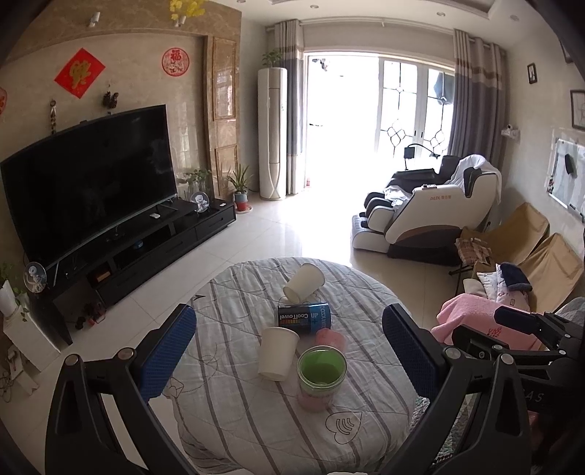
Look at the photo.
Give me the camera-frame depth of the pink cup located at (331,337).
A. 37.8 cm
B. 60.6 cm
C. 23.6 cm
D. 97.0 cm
A
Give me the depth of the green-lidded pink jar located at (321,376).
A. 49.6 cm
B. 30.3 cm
B
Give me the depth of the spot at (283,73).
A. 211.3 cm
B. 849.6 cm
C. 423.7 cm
A
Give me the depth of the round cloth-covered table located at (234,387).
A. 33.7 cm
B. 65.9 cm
A
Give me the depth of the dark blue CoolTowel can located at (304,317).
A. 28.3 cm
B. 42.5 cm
B
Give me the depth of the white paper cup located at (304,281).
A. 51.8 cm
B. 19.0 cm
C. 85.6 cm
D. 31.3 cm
A
